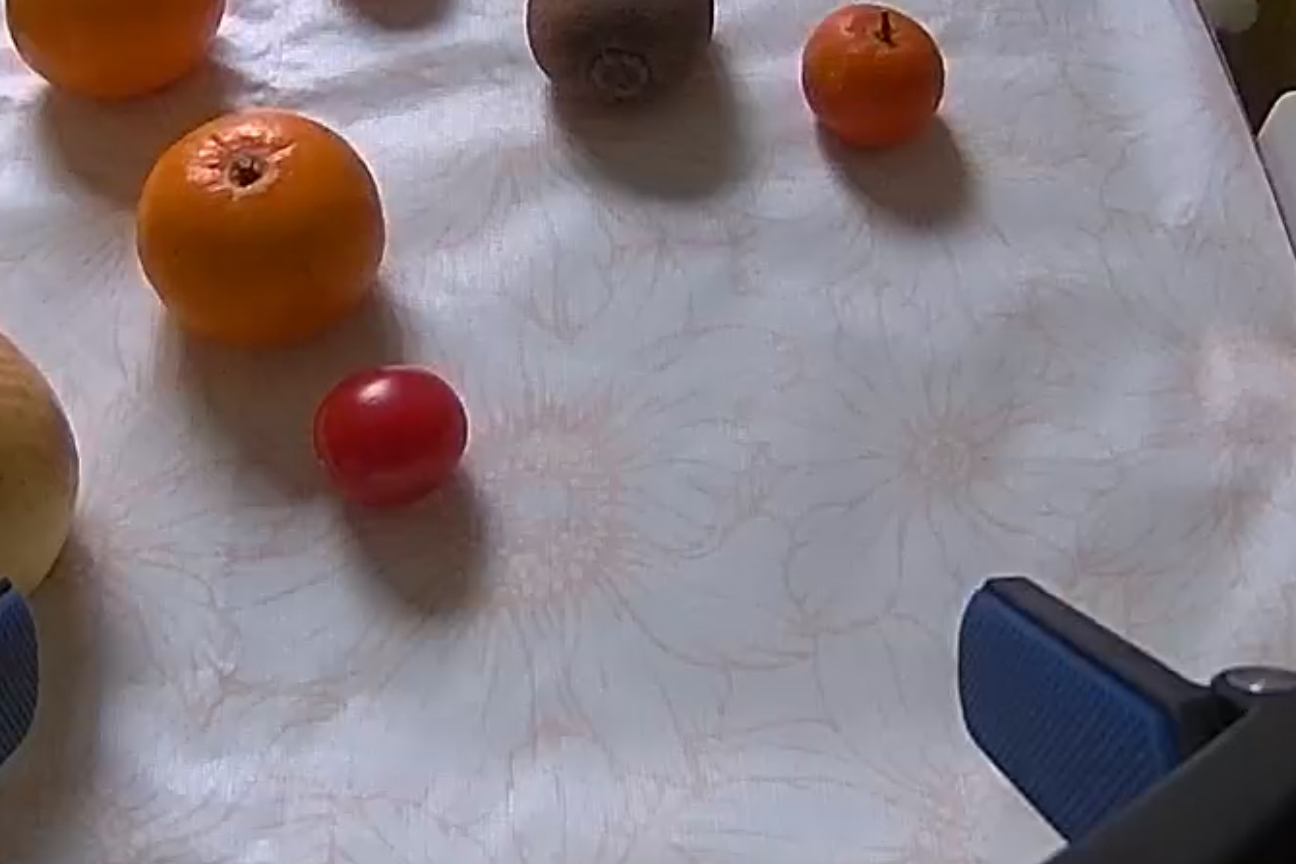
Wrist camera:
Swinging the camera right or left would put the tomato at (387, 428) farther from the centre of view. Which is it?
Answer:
right
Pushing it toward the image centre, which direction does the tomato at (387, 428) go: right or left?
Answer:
right
